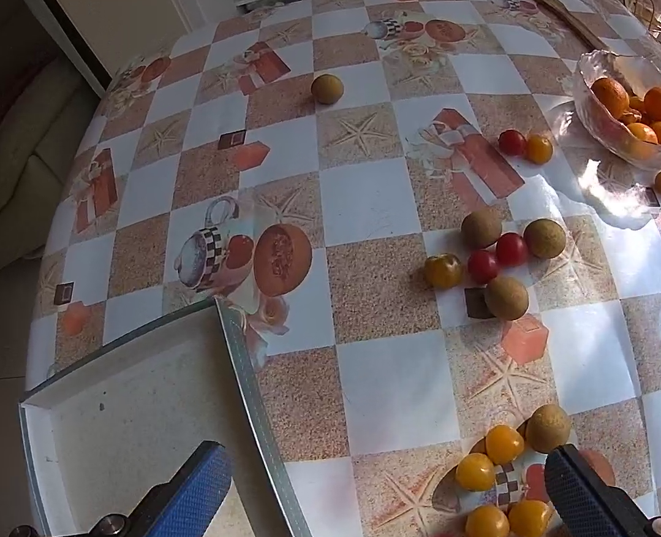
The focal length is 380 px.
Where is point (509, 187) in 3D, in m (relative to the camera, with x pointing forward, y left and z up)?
(0.243, -0.124, 0.062)

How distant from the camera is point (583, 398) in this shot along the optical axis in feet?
0.583

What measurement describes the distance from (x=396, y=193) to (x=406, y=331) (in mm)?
98

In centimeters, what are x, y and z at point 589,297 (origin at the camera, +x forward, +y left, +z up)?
(20.2, -16.5, -1.3)

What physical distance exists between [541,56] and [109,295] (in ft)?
1.502

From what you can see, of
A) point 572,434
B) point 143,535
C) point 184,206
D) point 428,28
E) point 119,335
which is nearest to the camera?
point 143,535

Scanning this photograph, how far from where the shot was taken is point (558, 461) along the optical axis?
8.2 cm

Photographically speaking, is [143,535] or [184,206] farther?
[184,206]

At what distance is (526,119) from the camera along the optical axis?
268 mm

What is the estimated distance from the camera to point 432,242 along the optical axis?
0.237 meters

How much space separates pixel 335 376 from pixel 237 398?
6.3cm

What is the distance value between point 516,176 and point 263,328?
0.206m

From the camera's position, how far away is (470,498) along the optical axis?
0.170m

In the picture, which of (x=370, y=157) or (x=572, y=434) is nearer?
(x=572, y=434)

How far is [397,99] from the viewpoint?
0.974 ft

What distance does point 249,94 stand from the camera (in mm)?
338

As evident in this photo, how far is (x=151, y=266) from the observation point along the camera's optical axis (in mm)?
278

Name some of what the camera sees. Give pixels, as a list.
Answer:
- white tray [38,457]
